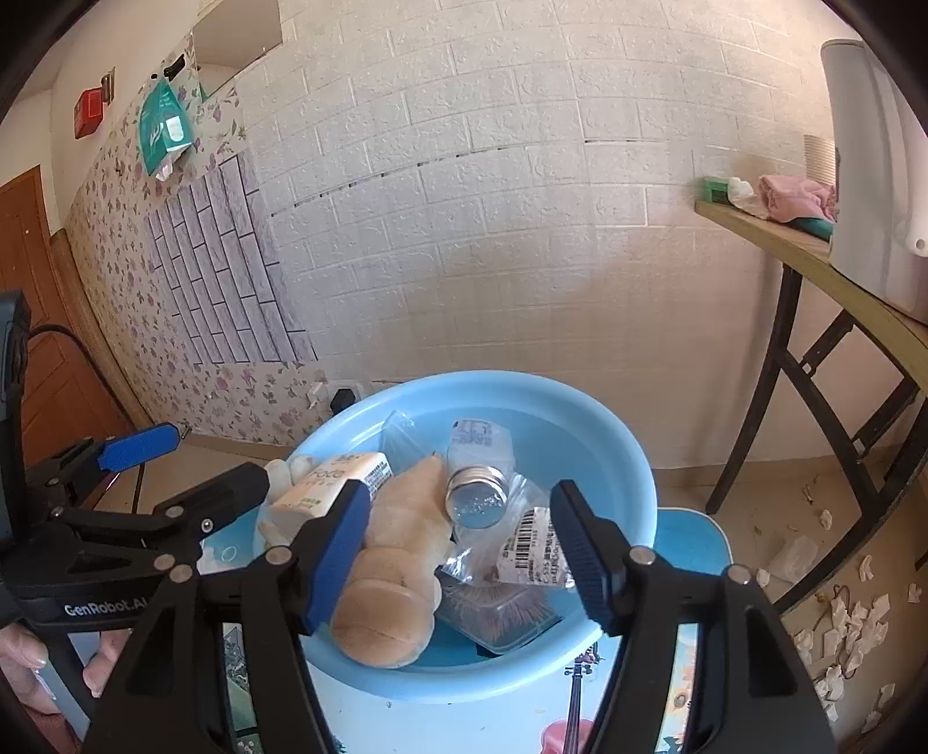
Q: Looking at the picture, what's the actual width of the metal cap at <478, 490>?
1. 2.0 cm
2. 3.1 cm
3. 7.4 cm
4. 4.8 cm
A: 2
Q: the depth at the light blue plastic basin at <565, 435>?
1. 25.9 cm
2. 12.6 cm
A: 1
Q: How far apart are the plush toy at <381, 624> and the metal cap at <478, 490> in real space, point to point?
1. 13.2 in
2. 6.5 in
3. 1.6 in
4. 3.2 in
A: 4
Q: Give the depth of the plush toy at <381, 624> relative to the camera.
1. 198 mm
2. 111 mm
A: 2
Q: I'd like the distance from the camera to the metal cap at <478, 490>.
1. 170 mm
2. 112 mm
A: 1
